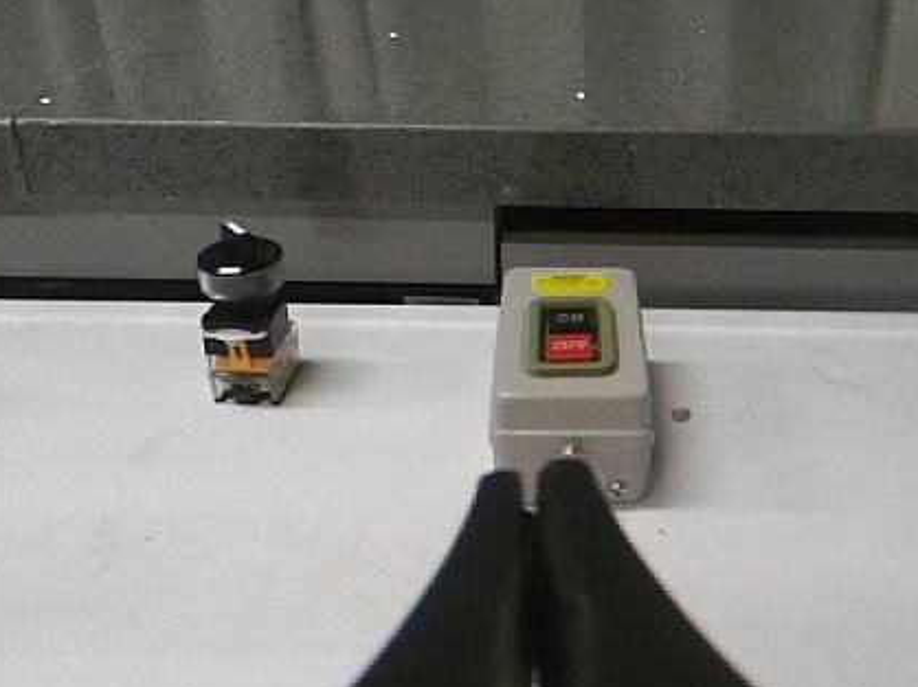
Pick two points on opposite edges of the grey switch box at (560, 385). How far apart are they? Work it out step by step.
Real size ≈ 5.5 cm
Edge pixels: (493, 385), (648, 385)
Apparent size = 648 − 493 = 155 px
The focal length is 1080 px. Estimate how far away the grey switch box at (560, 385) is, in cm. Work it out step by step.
Distance from the camera = focal length × real size / apparent size = 1080 × 5.5 / 155 = 38.3 cm
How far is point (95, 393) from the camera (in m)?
0.472
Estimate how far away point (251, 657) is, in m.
0.338
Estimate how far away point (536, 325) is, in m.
0.416
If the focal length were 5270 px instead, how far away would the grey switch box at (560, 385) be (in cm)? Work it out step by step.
Distance from the camera = focal length × real size / apparent size = 5270 × 5.5 / 155 = 187.0 cm
